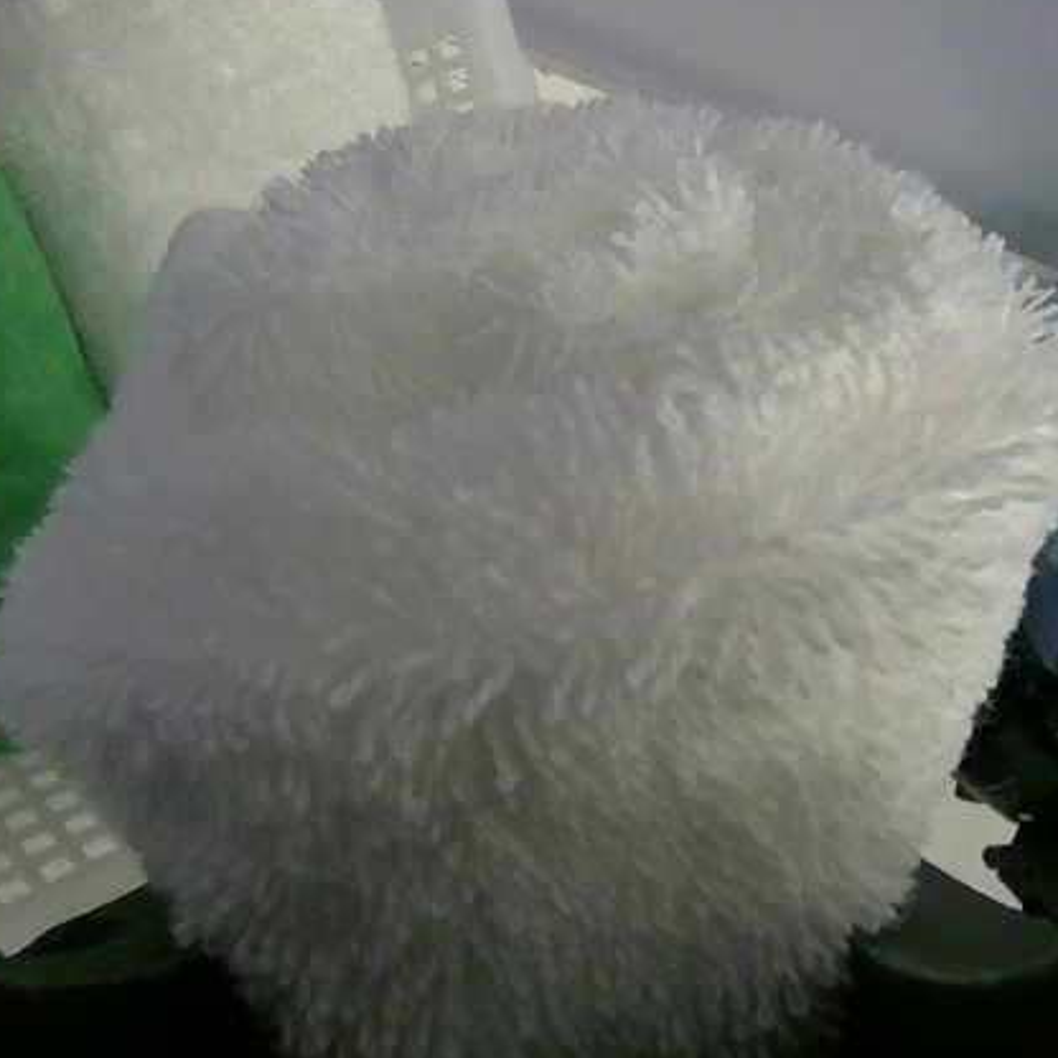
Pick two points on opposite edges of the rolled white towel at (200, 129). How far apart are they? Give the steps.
Actual span ≈ 11.4 cm
Opposite edges: (28, 212), (391, 38)
Apparent span = √((391 - 28)² + (212 - 38)²) = 403 px
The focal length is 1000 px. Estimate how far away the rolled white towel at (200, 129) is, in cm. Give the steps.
Distance from the camera = focal length · actual span / apparent span = 1000 · 11.4 / 403 = 28.3 cm
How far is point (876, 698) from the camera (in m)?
0.07
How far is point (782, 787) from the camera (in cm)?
7.0
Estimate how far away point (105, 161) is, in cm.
26.0
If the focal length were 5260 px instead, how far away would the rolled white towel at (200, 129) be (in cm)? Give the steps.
Distance from the camera = focal length · actual span / apparent span = 5260 · 11.4 / 403 = 148.8 cm
